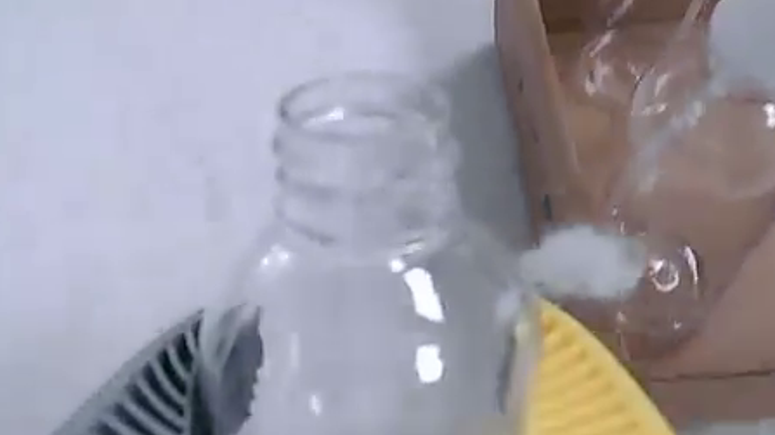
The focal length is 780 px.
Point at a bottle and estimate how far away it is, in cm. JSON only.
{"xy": [361, 350], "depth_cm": 12.1}
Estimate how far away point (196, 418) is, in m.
0.13
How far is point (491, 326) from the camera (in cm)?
12.7
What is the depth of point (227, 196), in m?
0.28
